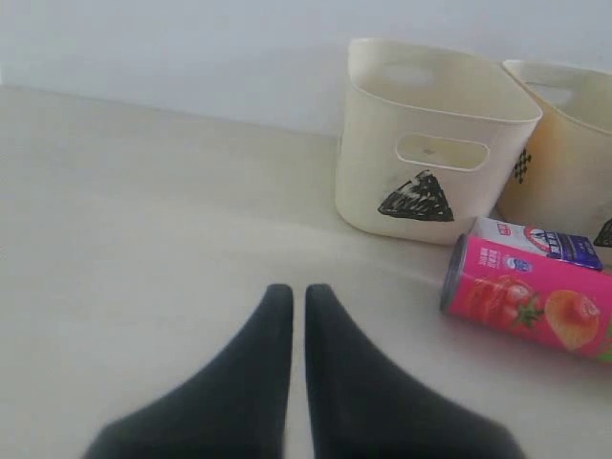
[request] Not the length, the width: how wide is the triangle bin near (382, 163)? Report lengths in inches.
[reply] about 6.1 in
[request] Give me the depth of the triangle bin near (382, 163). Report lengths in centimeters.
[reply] about 42.2 cm
